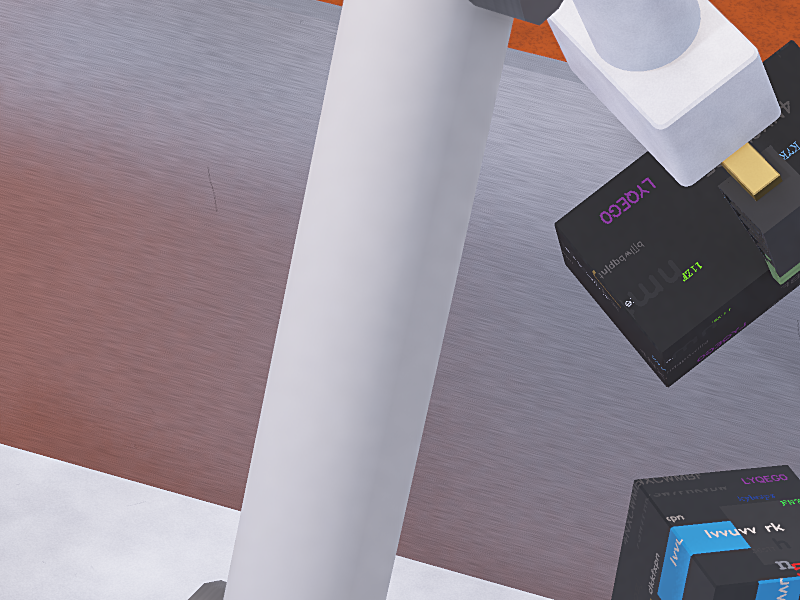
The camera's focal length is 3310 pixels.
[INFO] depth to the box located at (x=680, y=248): 1.48 metres.
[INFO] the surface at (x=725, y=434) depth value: 1.65 metres.
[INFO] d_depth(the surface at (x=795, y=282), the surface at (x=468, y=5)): 0.49 metres.
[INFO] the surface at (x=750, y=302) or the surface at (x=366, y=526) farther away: The surface at (x=750, y=302).
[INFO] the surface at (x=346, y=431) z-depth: 1.08 metres.
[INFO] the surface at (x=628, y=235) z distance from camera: 1.48 metres.
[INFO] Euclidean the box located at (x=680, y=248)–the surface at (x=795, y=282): 0.08 metres.
